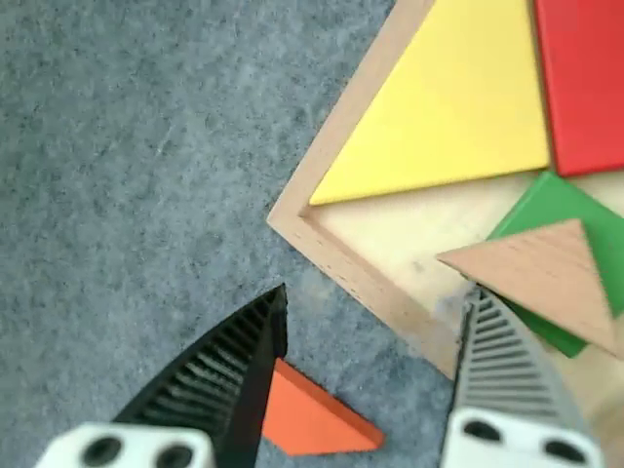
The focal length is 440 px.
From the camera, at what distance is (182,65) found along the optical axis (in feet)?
0.554

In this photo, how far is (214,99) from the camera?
0.540 ft

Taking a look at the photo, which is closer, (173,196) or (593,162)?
(593,162)

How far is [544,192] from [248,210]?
97 millimetres

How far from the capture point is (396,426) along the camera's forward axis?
148 mm

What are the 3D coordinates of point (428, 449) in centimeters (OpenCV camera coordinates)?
(3.8, 7.1, 14.4)

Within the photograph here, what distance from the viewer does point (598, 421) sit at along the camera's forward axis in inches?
4.65

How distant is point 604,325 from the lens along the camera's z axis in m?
0.098

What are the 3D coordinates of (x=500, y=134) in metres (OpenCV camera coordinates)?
(0.050, -0.026, 0.116)

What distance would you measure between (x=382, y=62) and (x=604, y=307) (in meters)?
0.085

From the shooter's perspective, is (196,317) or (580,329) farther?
(196,317)

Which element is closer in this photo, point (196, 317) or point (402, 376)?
point (402, 376)

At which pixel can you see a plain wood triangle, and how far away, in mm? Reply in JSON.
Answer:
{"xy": [546, 274], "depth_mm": 105}

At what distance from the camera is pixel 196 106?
168 millimetres

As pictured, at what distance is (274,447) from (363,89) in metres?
0.135

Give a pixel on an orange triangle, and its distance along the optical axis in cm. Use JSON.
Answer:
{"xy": [312, 420], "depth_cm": 15.1}

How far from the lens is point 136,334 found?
19.5cm

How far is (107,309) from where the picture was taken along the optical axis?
7.92 inches

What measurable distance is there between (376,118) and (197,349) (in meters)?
0.081
